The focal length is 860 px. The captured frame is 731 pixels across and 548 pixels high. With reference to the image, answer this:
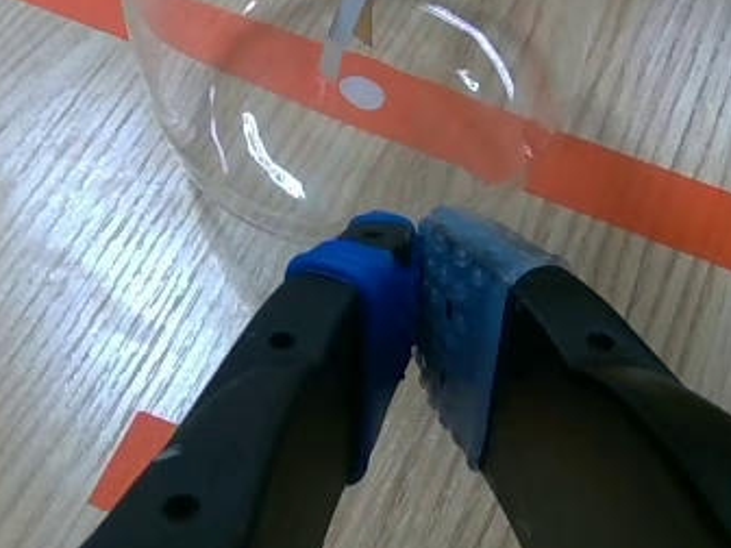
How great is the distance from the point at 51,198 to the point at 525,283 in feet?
0.41

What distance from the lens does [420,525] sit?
0.16 m

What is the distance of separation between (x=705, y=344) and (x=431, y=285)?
0.244 ft

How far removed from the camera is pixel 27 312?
0.18 meters

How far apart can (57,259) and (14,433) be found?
3.9 centimetres

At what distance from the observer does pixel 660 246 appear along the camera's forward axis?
0.622ft

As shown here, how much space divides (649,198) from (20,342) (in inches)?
5.58

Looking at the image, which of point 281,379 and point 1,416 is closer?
point 281,379

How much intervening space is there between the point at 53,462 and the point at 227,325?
4.3 cm

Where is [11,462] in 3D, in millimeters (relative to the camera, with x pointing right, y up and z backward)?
(-69, -37, -169)

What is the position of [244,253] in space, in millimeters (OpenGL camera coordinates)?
(-27, 5, -189)

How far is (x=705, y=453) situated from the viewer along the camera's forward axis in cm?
8.5

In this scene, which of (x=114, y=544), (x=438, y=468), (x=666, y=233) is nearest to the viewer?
(x=114, y=544)

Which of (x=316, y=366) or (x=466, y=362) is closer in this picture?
(x=316, y=366)

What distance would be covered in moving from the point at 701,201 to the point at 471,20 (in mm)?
74

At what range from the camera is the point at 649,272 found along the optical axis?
0.19 meters

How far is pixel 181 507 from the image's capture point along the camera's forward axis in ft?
0.27

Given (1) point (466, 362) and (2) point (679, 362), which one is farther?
(2) point (679, 362)

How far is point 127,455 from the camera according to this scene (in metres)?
0.17

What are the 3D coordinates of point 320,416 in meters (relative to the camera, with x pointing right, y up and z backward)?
(-0.005, -0.017, -0.104)

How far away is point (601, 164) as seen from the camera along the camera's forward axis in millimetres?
200

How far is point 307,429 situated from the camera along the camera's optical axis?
0.323ft

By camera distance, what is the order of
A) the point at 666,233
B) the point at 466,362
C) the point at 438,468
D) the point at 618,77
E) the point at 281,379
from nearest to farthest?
the point at 281,379
the point at 466,362
the point at 438,468
the point at 666,233
the point at 618,77
